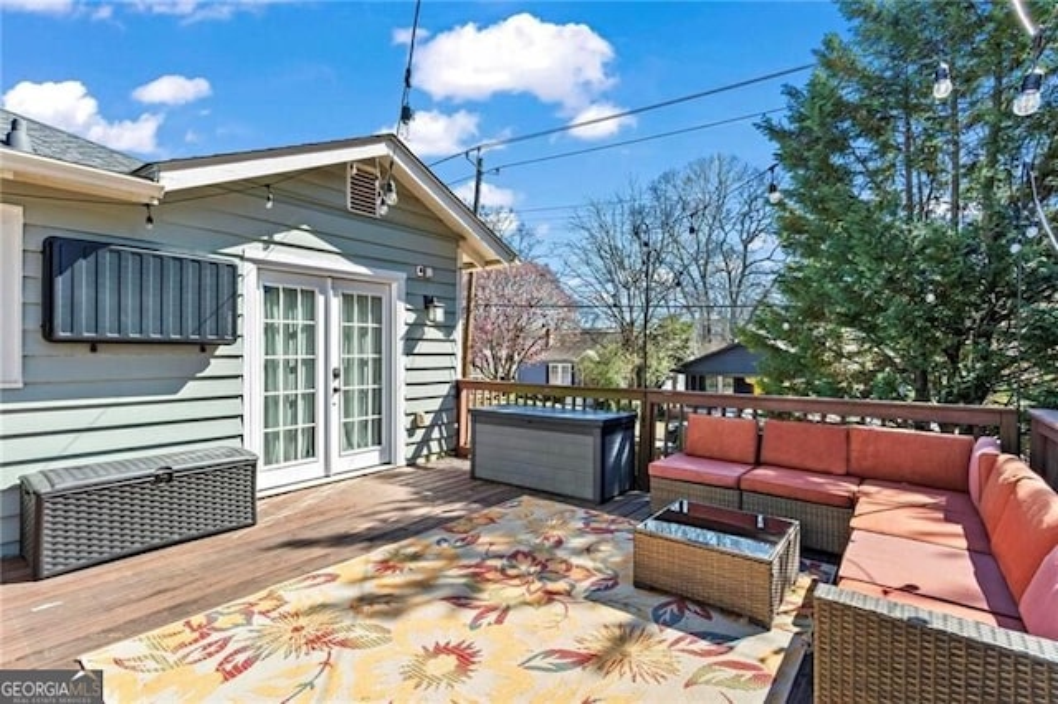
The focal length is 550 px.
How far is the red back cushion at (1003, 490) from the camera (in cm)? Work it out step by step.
Opposite edges: (1033, 471), (988, 537)
Real span ≈ 37.8 cm
Apparent span = sqrt((1033 - 988)^2 + (537 - 471)^2) = 80 px
Distance from the camera = focal length * real span / apparent span = 550 * 37.8 / 80 = 259.9 cm
